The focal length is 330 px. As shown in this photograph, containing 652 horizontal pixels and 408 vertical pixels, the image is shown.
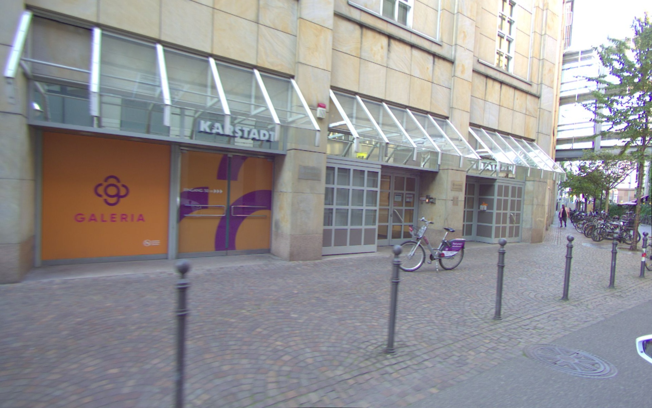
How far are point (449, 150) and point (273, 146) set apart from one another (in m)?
5.58

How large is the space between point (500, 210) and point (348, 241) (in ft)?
23.8

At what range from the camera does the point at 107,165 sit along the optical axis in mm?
6252

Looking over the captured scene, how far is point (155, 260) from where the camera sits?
6751 mm

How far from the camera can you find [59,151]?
5.86m

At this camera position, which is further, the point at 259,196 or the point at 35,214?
the point at 259,196

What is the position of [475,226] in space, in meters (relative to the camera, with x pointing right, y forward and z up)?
(5.64, 12.78, -0.75)

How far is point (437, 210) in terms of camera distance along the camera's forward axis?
407 inches

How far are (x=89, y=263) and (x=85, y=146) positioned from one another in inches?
81.2

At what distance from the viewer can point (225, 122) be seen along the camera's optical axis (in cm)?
562

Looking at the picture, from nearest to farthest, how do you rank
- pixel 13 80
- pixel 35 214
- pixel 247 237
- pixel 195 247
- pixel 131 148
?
pixel 13 80 → pixel 35 214 → pixel 131 148 → pixel 195 247 → pixel 247 237

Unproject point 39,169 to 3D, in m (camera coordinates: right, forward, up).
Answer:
(-4.94, 5.73, 0.60)

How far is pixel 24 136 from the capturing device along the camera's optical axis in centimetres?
525

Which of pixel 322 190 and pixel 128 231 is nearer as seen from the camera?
pixel 128 231

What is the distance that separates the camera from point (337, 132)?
8.63 m

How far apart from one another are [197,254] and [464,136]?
8.38 meters

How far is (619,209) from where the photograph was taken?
43.9 m

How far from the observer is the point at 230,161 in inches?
297

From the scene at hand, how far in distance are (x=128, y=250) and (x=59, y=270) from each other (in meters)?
1.08

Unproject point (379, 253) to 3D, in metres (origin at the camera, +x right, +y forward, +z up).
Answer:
(1.34, 8.70, -1.18)

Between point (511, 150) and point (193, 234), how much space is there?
1000 cm

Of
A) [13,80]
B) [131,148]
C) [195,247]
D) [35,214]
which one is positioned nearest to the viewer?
[13,80]

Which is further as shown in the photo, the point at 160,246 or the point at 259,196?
the point at 259,196
